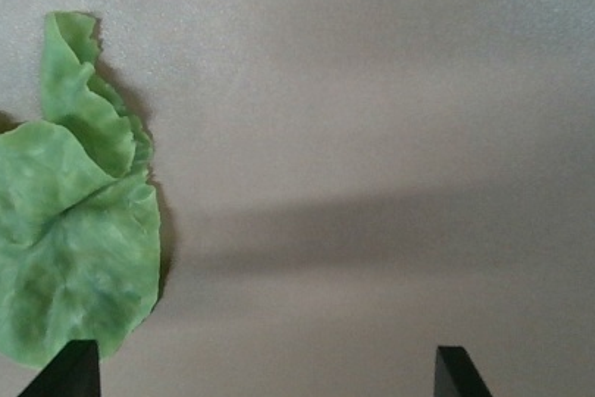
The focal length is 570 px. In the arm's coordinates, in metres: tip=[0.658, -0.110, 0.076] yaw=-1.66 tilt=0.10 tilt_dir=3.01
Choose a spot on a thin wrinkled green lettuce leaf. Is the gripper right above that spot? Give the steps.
Thin wrinkled green lettuce leaf: at (43, 213)
Going straight down, the gripper lands at: (281, 268)
Offset right in the image ≈ -0.092 m
Offset up in the image ≈ 0.031 m
Image right, in the arm's axes = (cos(yaw), sin(yaw)) = (cos(-1.66), sin(-1.66)) = (-0.089, -0.996)
Image up, in the arm's axes = (-sin(yaw), cos(yaw)) = (0.996, -0.089)
Move = offset right × image right + offset up × image up = -0.092 × (-0.089, -0.996) + 0.031 × (0.996, -0.089) = (0.039, 0.089) m
New position = tip + move = (0.658, -0.110) + (0.039, 0.089) = (0.697, -0.021) m
Length of the move = √(0.039² + 0.089²) = 0.097 m
Lined up (within 0.02 m)? 0.097 ≥ 0.02, so no
